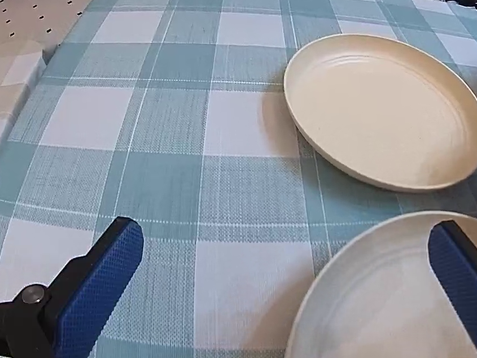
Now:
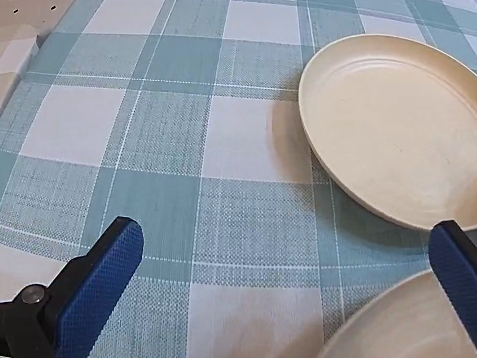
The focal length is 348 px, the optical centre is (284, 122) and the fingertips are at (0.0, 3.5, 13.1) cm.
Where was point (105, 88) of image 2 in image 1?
[115, 87]
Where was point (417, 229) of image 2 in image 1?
[395, 190]
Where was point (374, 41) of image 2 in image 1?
[349, 40]
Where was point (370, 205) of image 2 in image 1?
[353, 171]
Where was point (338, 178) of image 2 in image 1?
[323, 151]
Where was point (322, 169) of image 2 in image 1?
[308, 145]
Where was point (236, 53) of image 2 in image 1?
[229, 56]
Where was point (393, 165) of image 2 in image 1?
[370, 140]
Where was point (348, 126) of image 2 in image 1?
[329, 110]
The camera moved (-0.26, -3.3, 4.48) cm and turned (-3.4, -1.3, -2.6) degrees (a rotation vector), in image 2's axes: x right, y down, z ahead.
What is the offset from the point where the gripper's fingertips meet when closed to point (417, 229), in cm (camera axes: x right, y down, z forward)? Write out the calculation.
Match in image 1: (395, 190)
Lens distortion: too large to triangulate
Depth: about 21.9 cm
Right of the camera: about 9.2 cm
Down from the camera: about 7.4 cm
Offset = (right, down, depth) - fingertips = (9.2, 7.4, 21.9) - (0.0, 3.5, 13.1) = (9.2, 3.9, 8.8) cm
Between the fingers? no
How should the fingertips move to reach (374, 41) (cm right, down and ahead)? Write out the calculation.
Match in image 1: (349, 40)
Lens distortion: small
Corrected for the turn = (349, 40) rotated by (3.4, 1.3, 2.6) degrees = (363, 21)
Parallax in y = 21 - 41 = -20 px
Pixels from centre = 21 - 122 = -101 px
Depth = (focal length * move down - pixels from centre * move ahead) / parallax = (348 * (-3.3) - (-101) * 4.48) / (-20) = (-1148.4 - (-452.48)) / (-20) = -695.92 / (-20) = 34.8 cm
Right of the camera: about 9.5 cm
Down from the camera: about -8.5 cm
Offset = (right, down, depth) - fingertips = (9.5, -8.5, 34.8) - (0.0, 3.5, 13.1) = (9.5, -12.0, 21.7) cm
Between the fingers? no
